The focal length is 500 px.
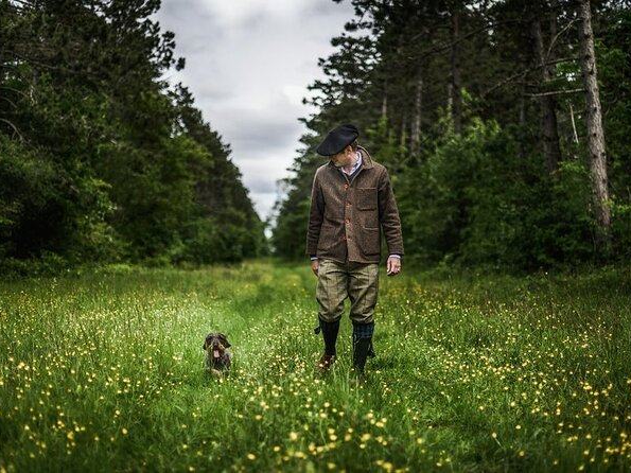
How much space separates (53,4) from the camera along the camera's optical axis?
13.8 meters

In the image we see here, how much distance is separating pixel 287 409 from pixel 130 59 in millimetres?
15456

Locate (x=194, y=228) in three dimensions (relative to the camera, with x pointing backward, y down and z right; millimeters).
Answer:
(-37570, -593, -9040)

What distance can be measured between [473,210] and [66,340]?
13877mm

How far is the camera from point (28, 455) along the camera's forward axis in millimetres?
3033

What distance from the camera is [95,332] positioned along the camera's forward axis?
5.85m

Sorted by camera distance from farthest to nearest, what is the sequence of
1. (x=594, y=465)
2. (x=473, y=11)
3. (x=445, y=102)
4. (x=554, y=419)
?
(x=445, y=102) → (x=473, y=11) → (x=554, y=419) → (x=594, y=465)

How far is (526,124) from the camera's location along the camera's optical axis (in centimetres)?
1647

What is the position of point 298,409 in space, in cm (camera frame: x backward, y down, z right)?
(-343, 118, -12)

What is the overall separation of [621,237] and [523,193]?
10.7 ft

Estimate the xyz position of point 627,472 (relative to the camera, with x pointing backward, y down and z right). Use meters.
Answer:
(-2.96, 1.40, 1.84)

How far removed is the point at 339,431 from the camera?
3.23 meters

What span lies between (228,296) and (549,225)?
27.1 ft

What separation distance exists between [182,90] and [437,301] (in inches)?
745

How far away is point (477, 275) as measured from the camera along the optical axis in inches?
522

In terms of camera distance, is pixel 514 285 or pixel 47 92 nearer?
pixel 514 285

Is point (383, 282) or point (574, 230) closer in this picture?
point (574, 230)

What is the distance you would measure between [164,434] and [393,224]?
9.78 feet

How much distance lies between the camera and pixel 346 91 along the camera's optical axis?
3115cm

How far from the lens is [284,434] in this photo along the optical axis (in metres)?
3.17

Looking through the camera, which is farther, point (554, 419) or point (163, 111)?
point (163, 111)

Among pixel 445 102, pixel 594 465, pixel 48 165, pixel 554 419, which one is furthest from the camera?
pixel 445 102

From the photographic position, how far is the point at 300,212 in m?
49.0
